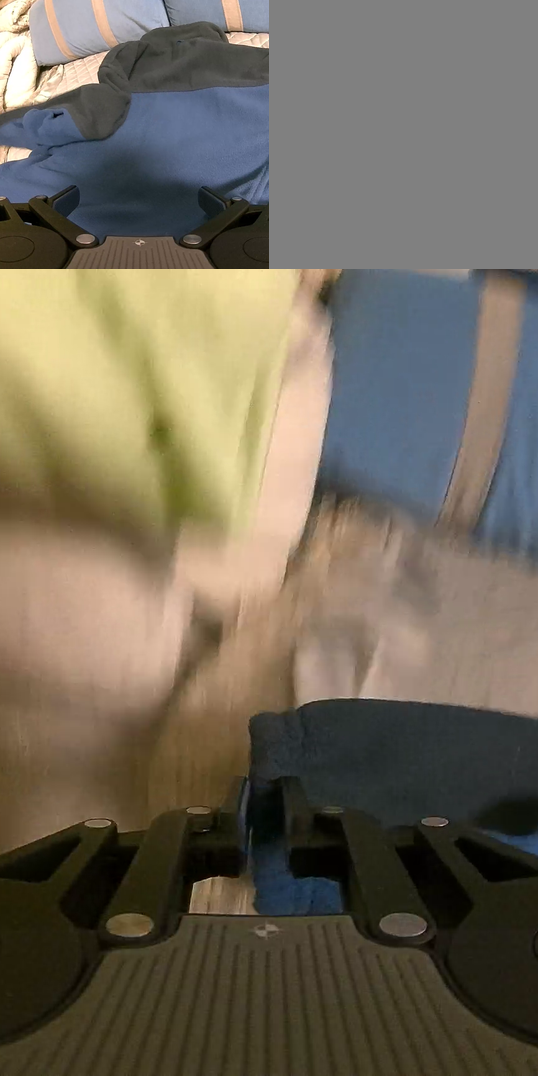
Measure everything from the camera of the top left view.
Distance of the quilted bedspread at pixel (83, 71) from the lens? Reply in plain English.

The range from the camera to the quilted bedspread at pixel (83, 71) is 23.8 in.

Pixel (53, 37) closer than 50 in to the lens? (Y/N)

Y

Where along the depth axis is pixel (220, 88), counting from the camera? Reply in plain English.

Along the camera's viewing axis, pixel (220, 88) is 9.9 in out.

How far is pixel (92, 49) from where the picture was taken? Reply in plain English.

The distance between the lens and pixel (92, 49) is 23.8 in.

